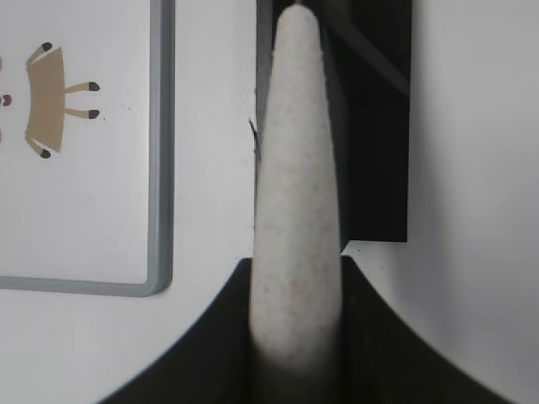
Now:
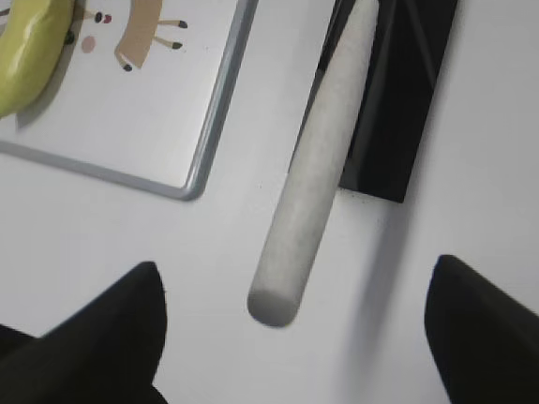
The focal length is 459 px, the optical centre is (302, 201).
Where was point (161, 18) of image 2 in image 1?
[67, 84]
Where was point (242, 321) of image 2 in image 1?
out of view
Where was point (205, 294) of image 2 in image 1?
hidden
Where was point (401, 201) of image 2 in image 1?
[405, 239]
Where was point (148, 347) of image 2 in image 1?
on the gripper
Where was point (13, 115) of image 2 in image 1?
out of view
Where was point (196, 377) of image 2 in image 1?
out of view
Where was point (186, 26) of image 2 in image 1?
[97, 88]
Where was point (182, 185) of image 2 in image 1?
[144, 280]
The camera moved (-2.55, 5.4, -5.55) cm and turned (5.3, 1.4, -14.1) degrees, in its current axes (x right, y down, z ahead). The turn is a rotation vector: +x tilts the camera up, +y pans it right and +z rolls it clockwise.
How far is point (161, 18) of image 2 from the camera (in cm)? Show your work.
Match in image 1: (67, 84)
Lens distortion: small
With the camera's turn undone = (67, 84) rotated by (-5.3, -1.4, 14.1) degrees = (89, 73)
Shift in x = 89 - 161 = -72 px
Pixels from centre = 89 - 302 = -213 px
Depth = (focal length × move right - pixels from centre × move ahead) / shift = (459 × (-2.55) - (-213) × (-5.55)) / (-72) = (-1170.45 - 1182.15) / (-72) = -2352.6 / (-72) = 32.7 cm
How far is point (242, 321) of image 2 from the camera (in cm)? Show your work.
Match in image 1: out of view, so can't triangulate
Depth by eye ≈ 30.3 cm
